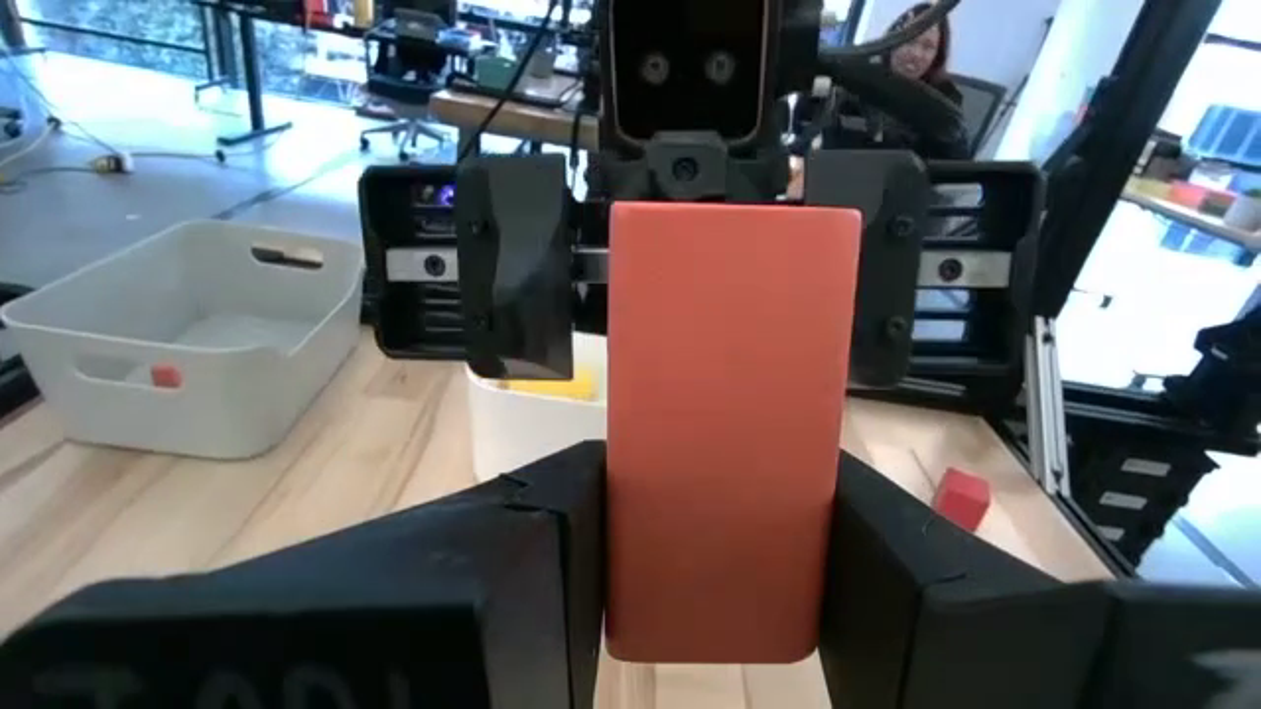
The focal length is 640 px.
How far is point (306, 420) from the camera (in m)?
0.441
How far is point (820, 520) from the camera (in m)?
0.084
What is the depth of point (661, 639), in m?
0.092
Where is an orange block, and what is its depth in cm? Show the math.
Location: (733, 274)
Endpoints: (721, 661), (736, 205)
Size in the image = √((736 − 721)² + (661 − 205)²) = 456 px
Physical size ≈ 6.4 cm
Depth = focal length × physical size ÷ size in the image = 640 × 6.4 ÷ 456 = 9.0 cm
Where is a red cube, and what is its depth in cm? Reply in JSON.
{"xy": [960, 501], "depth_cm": 44.6}
